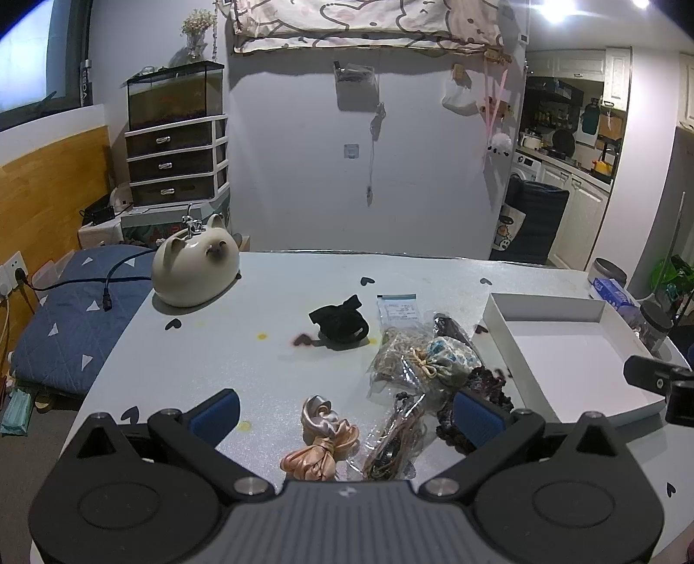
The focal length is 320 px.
Prompt: is the black velvet scrunchie at (343, 326) down or up from the pink satin scrunchie at (333, 435) in the frame
Response: Up

Prompt: Going by the photo, to move the pink satin scrunchie at (333, 435) to where the white shallow box at (564, 351) is, would you go right or left?
Response: Right

Prompt: When the white shallow box at (564, 351) is moved to the black velvet scrunchie at (343, 326), does it go right or left in the photo?
Response: Left

Prompt: For grasp planning: is the width of the black velvet scrunchie at (343, 326) less than 120 millimetres? Write 1 for yes and 0 for no.
Response: 1

